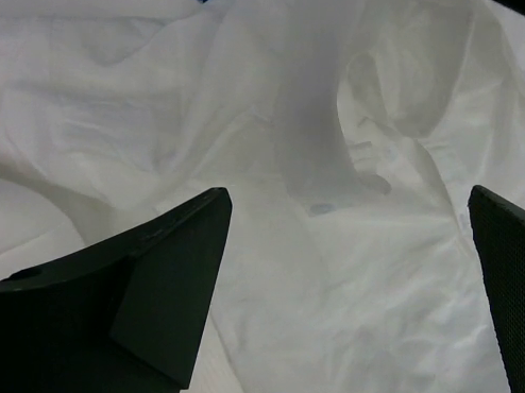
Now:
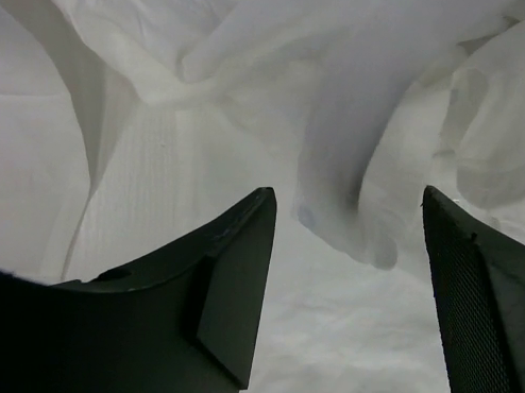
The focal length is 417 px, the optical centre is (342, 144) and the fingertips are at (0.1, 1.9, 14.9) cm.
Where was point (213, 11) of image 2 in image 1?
[156, 108]
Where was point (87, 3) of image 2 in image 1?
[55, 145]
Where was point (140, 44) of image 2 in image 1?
[115, 158]
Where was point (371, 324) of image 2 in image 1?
[384, 270]
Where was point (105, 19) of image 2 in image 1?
[74, 151]
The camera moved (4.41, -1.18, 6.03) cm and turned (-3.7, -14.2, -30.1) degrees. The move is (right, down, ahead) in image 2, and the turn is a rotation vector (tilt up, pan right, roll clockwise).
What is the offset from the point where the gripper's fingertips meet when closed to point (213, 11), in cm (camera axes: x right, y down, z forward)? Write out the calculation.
In image 1: (156, 108)
Lens distortion: small
With the camera's turn undone = (156, 108) rotated by (3.7, 14.2, 30.1) degrees = (310, 27)
Shift in x = 310 - 213 = 97 px
Pixels from centre = 310 - 342 = -32 px
Depth = (focal length × move right - pixels from centre × move ahead) / shift = (417 × 4.41 - (-32) × 6.03) / 97 = (1838.97 - (-192.96)) / 97 = 2031.93 / 97 = 20.9 cm
Right of the camera = (x - centre x) × depth / focal length = (213 - 342) × 20.9 / 417 = -6.5 cm
Down from the camera = (y - centre y) × depth / focal length = (11 - 144) × 20.9 / 417 = -6.7 cm
Offset = (right, down, depth) - fingertips = (-6.5, -6.7, 20.9) - (0.1, 1.9, 14.9) = (-6.6, -8.6, 6.0) cm
Would the fingertips close on that exact spot? no
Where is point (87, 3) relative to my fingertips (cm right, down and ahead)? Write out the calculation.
In image 1: (55, 145)
Lens distortion: small
With the camera's turn undone = (55, 145) rotated by (3.7, 14.2, 30.1) degrees = (220, 16)
Shift in x = 220 - 87 = 133 px
Pixels from centre = 220 - 342 = -122 px
Depth = (focal length × move right - pixels from centre × move ahead) / shift = (417 × 4.41 - (-122) × 6.03) / 133 = (1838.97 - (-735.66)) / 133 = 2574.63 / 133 = 19.4 cm
Right of the camera = (x - centre x) × depth / focal length = (87 - 342) × 19.4 / 417 = -11.9 cm
Down from the camera = (y - centre y) × depth / focal length = (3 - 144) × 19.4 / 417 = -6.6 cm
Offset = (right, down, depth) - fingertips = (-11.9, -6.6, 19.4) - (0.1, 1.9, 14.9) = (-12.0, -8.5, 4.5) cm
Would the fingertips close on that exact spot? no
